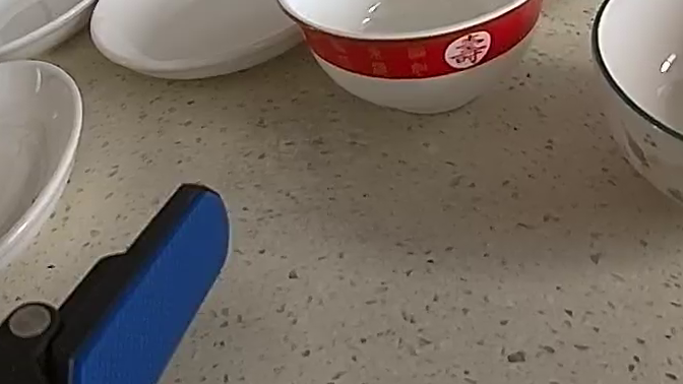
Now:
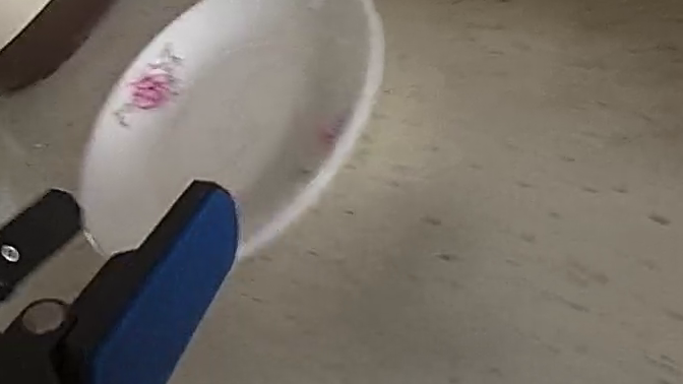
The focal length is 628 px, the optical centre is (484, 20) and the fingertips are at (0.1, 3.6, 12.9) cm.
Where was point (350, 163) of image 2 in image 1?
[53, 226]
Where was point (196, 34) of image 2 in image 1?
out of view
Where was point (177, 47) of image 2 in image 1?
out of view
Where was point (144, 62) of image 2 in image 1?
out of view
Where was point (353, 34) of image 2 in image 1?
[61, 118]
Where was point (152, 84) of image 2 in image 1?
out of view
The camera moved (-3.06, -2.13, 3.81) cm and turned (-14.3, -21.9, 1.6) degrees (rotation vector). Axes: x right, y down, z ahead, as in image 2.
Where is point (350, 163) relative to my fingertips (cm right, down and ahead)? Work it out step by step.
Match in image 1: (53, 226)
Lens distortion: too large to triangulate
Depth by eye ≈ 19.9 cm
Right of the camera ≈ -4.4 cm
Down from the camera ≈ 4.7 cm
From the fingertips = (right, down, depth) − fingertips = (-4.4, 4.7, 19.9) − (0.1, 3.6, 12.9) = (-4.5, 1.1, 7.0) cm
Between the fingers? no
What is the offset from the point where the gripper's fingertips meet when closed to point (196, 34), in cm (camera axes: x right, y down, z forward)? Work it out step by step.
Match in image 1: out of view, so can't triangulate
Depth by eye ≈ 26.6 cm
Right of the camera ≈ -13.2 cm
Down from the camera ≈ 0.6 cm
From the fingertips = (right, down, depth) − fingertips = (-13.2, 0.6, 26.6) − (0.1, 3.6, 12.9) = (-13.3, -3.0, 13.7) cm
Between the fingers? no
